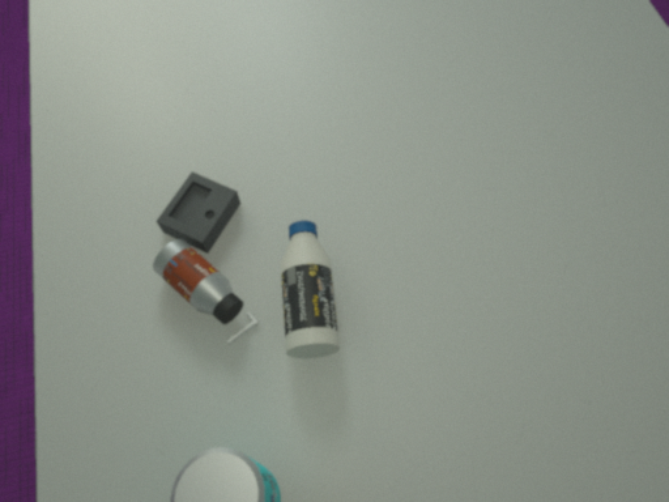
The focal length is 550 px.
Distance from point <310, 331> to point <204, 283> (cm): 11.7 cm
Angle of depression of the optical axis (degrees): 64°
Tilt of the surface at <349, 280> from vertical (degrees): 90°
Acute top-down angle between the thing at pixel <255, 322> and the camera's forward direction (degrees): 52°
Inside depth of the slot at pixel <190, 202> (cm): 0.8 cm
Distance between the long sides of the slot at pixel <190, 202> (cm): 2.6 cm
